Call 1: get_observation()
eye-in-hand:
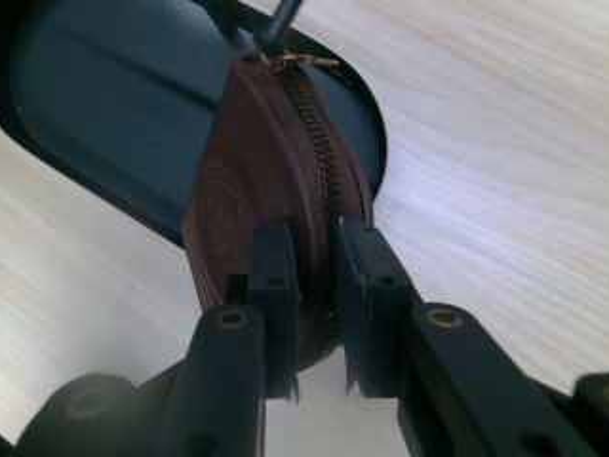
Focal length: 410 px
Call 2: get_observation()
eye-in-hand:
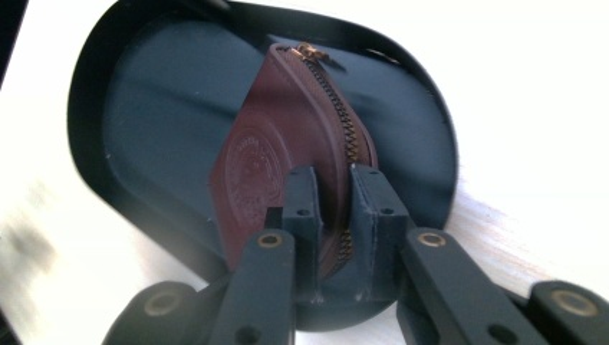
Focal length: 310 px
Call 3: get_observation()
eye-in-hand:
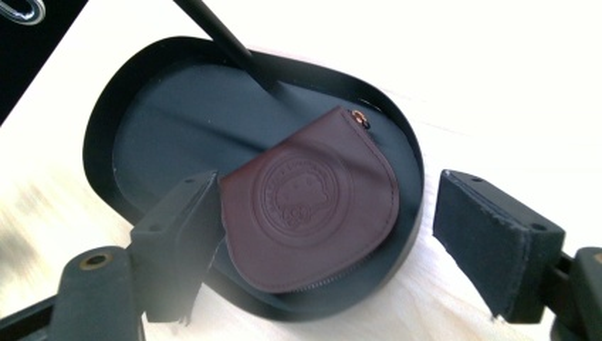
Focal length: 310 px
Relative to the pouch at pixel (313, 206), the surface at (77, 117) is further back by 16.8 cm.
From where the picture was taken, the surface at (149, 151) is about 28.0 cm away.
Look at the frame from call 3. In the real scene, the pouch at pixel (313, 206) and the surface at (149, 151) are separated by 18.4 cm, point to point.
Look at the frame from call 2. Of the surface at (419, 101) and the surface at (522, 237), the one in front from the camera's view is the surface at (522, 237).
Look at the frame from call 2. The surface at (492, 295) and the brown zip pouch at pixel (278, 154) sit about 9.5 cm from each other.
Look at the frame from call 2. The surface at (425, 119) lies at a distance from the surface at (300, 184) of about 8.8 cm.
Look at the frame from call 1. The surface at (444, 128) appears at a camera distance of 27.7 cm.
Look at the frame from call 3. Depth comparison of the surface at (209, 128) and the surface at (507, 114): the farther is the surface at (209, 128).
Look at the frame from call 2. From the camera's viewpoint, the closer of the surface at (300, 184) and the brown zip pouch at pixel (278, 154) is the surface at (300, 184).
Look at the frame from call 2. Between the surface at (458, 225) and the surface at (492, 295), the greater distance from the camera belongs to the surface at (458, 225).
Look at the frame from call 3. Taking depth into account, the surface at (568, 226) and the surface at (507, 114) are 6.7 cm apart.
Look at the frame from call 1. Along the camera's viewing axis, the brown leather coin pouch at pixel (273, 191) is 12.2 cm out.
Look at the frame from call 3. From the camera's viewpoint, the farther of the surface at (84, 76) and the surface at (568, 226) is the surface at (84, 76).
